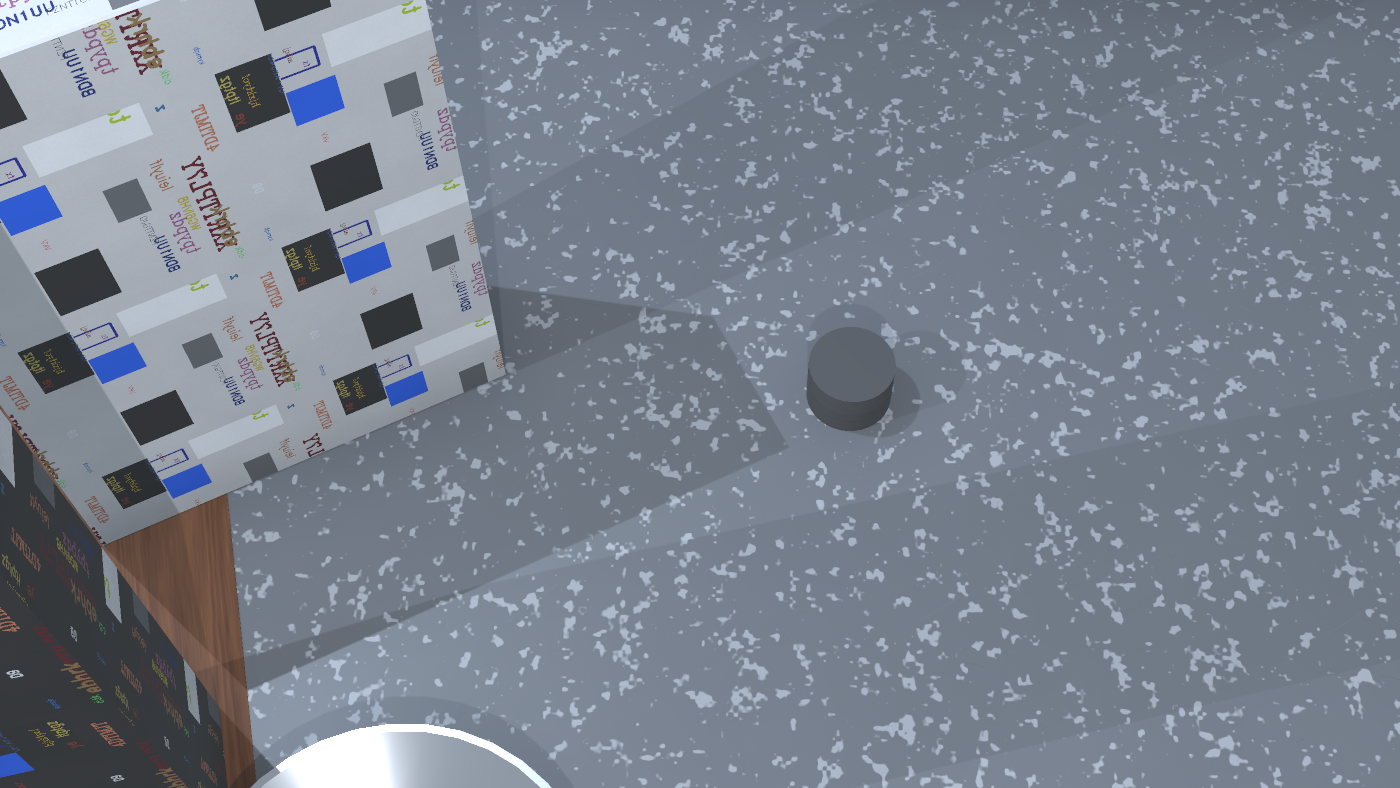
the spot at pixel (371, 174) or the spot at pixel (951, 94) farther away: spot at pixel (951, 94)
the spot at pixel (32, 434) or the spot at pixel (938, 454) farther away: spot at pixel (938, 454)
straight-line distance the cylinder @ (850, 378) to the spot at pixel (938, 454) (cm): 5.2
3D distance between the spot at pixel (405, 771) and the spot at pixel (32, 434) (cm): 18.8
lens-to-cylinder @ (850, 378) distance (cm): 76.0
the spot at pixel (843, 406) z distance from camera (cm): 75.9
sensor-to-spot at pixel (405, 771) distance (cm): 69.2
